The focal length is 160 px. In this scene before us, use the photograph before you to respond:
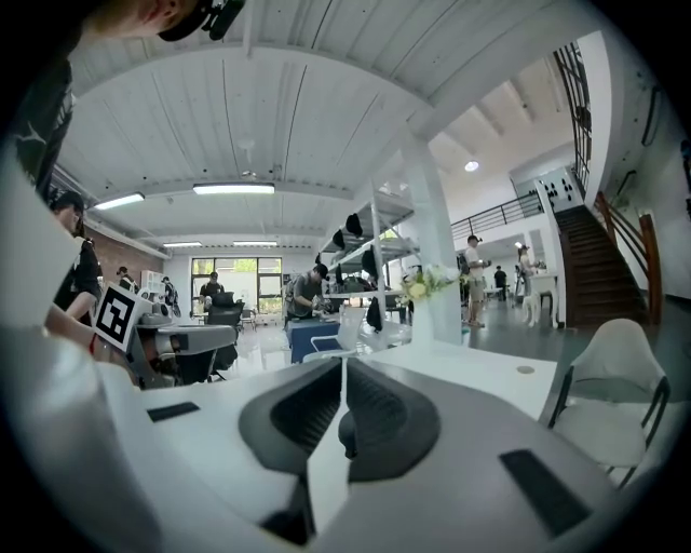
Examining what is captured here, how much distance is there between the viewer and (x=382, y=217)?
1.300 m

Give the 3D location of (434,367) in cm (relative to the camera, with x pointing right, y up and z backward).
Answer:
(29.0, -30.5, -46.8)

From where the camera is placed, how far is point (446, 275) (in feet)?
1.722

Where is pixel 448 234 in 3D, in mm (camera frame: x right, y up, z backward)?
(873, 366, -1263)

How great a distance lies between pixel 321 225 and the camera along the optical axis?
4.055 meters

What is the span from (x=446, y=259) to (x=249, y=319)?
4.895 metres

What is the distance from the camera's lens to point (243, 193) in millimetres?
2431

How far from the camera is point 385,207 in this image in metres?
1.517

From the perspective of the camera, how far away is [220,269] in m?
4.163

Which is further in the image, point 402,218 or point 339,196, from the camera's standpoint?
point 339,196

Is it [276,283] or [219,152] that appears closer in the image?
[219,152]

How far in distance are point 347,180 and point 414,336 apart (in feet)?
8.652

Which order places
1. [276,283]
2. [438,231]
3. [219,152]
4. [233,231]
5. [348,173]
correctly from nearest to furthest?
1. [438,231]
2. [219,152]
3. [348,173]
4. [233,231]
5. [276,283]

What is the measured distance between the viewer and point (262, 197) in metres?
2.639

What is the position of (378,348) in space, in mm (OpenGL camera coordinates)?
(243, -574, -1236)

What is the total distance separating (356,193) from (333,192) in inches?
16.28

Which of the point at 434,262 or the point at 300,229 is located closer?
the point at 434,262

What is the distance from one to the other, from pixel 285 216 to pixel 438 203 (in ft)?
10.500

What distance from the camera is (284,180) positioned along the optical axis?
90.24 inches

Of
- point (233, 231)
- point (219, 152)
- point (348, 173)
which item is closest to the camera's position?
point (219, 152)

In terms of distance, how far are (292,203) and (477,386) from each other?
3.503 m

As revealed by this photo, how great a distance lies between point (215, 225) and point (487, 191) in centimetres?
843.3

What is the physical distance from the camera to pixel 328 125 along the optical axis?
1435 millimetres
